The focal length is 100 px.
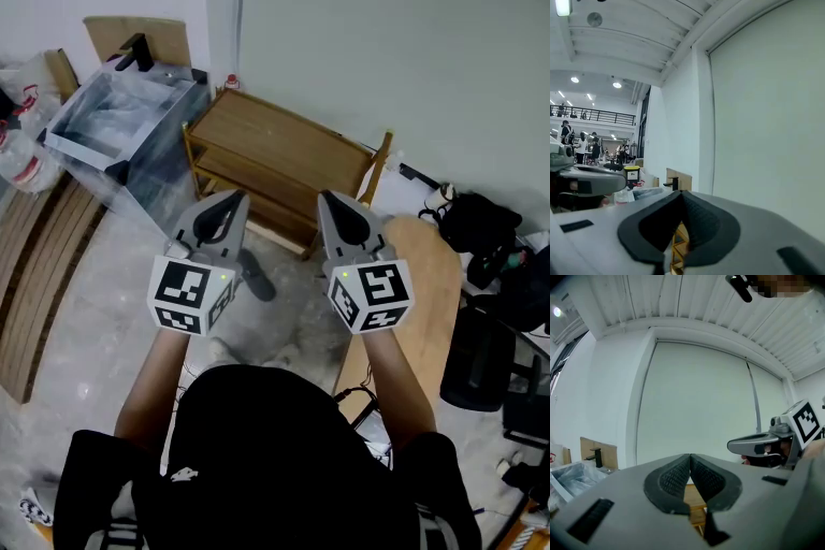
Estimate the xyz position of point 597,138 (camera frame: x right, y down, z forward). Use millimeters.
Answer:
(-4423, 23, 3885)

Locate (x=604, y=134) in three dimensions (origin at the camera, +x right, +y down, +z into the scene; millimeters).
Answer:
(-5489, -229, 5473)

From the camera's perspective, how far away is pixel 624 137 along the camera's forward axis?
20.346ft

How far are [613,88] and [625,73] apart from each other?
18.510 ft

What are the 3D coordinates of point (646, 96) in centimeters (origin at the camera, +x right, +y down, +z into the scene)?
(-275.4, -281.2, 617.9)

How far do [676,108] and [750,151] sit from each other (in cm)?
105.0

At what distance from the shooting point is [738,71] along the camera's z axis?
803mm

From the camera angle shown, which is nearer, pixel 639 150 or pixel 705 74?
pixel 705 74

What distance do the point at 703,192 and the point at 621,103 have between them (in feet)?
26.194

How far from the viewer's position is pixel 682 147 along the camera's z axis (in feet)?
3.597

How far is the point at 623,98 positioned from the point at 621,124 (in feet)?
6.199

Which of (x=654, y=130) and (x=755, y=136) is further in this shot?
(x=654, y=130)

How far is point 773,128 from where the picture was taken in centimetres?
55.0

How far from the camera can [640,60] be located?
160.9 centimetres

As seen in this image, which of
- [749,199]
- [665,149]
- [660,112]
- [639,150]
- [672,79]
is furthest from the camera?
[639,150]

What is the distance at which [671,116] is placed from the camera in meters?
1.470

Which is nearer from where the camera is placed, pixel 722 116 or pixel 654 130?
pixel 722 116

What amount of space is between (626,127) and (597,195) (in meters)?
7.646

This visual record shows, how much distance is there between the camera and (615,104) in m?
6.050

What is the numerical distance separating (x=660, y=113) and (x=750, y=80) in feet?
5.246

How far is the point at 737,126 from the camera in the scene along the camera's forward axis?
2.547 feet

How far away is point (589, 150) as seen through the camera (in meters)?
3.455

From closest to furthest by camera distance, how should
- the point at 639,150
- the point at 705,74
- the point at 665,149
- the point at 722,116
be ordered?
the point at 722,116 → the point at 705,74 → the point at 665,149 → the point at 639,150
